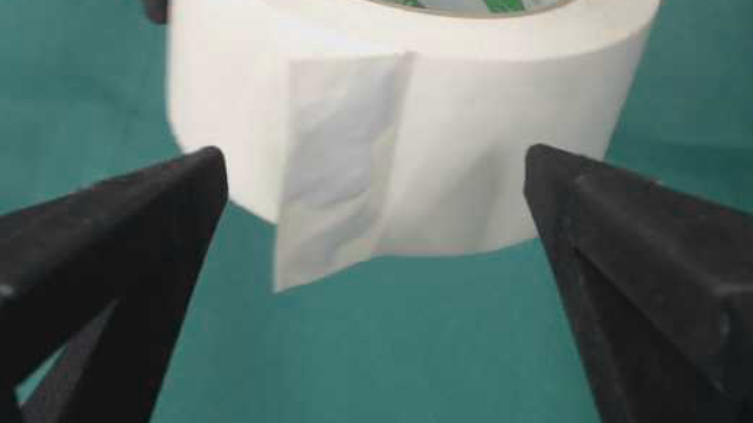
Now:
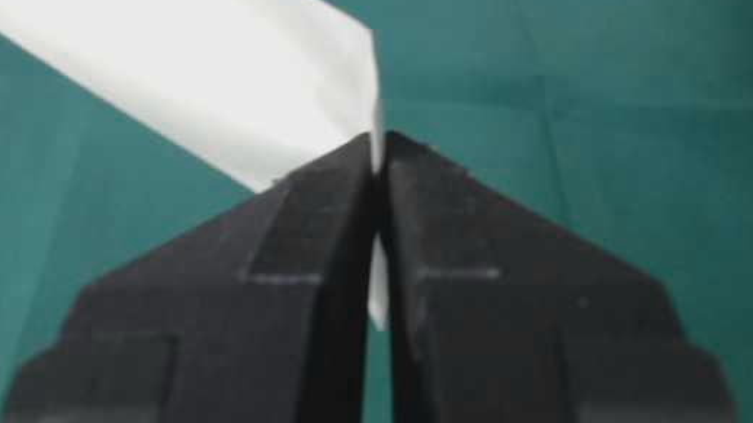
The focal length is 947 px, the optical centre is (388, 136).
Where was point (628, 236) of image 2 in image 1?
hidden
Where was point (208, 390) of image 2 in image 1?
on the gripper
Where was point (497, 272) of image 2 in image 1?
on the gripper
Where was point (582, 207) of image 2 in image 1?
hidden
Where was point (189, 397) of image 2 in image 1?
on the gripper
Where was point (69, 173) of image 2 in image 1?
hidden
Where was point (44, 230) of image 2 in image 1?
hidden
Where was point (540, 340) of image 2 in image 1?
on the gripper
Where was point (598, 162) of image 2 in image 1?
hidden
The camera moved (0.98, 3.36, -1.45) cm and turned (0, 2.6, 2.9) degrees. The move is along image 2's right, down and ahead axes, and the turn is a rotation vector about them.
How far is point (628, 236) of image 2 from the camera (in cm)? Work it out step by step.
In image 1: hidden, so can't triangulate
Depth by eye ≈ 31.6 cm
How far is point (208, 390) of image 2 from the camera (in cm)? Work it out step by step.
In image 1: it moves with the camera, so can't triangulate
Depth by eye ≈ 6.8 cm
